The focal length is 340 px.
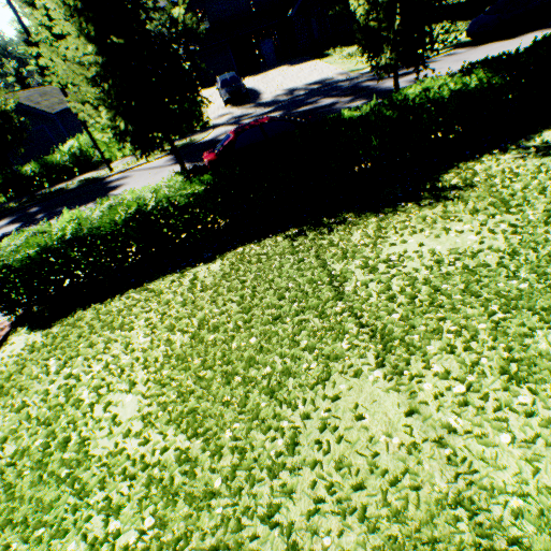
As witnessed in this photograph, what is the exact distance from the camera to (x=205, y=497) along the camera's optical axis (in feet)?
10.2

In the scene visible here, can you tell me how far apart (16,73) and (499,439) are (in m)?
83.5

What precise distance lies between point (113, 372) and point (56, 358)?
179 centimetres

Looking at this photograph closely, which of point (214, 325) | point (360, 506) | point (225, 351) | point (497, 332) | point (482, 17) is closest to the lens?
point (360, 506)

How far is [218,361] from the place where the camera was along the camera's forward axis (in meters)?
4.68

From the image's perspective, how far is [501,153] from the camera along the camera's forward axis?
7.67 metres

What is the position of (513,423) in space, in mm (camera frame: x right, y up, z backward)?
(1883, -1167, -2636)

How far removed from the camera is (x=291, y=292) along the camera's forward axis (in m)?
5.57

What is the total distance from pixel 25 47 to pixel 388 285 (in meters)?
80.5

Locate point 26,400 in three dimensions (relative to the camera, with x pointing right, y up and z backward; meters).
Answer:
(-3.85, -1.93, -5.54)

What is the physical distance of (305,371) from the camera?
398 centimetres

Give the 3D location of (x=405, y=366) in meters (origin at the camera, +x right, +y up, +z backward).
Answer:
(1.33, -0.93, -3.46)

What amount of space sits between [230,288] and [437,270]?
3.61 m

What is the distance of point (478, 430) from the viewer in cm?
268

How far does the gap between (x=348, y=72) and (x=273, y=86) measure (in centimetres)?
587

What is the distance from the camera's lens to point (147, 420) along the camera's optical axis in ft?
13.7

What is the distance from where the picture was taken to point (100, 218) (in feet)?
26.5

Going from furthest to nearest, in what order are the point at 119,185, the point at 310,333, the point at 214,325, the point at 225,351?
the point at 119,185
the point at 214,325
the point at 225,351
the point at 310,333

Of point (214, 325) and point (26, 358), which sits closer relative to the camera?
point (214, 325)

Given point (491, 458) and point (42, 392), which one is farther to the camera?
point (42, 392)

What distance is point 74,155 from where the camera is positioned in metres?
21.8

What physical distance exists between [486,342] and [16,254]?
9358mm

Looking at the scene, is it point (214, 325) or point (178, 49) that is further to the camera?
point (178, 49)
